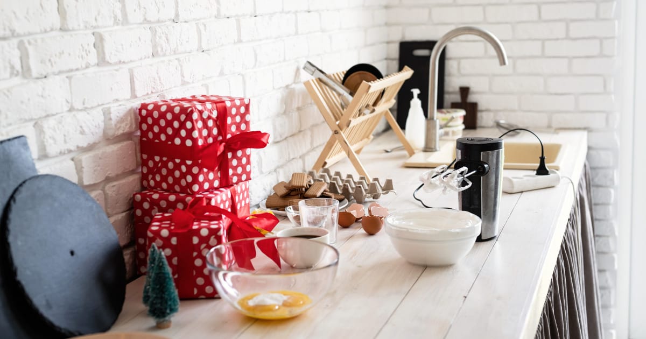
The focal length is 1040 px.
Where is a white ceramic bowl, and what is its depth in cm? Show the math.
Location: (433, 234)
Opposite edges: (386, 233), (479, 233)
Apparent size = 479 - 386 = 93 px
Actual size: about 17.3 cm
Distance from the camera = focal length * actual size / apparent size = 1040 * 17.3 / 93 = 193.5 cm
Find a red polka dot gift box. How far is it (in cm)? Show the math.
Location: (199, 239)
Opposite edges: (146, 248), (274, 217)
Apparent size = sqrt((274 - 146)^2 + (248 - 217)^2) = 132 px
Actual size: about 23.0 cm
Distance from the camera = focal length * actual size / apparent size = 1040 * 23.0 / 132 = 181.2 cm
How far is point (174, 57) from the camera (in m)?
2.091
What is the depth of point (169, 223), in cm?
184.1
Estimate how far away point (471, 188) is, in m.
2.096
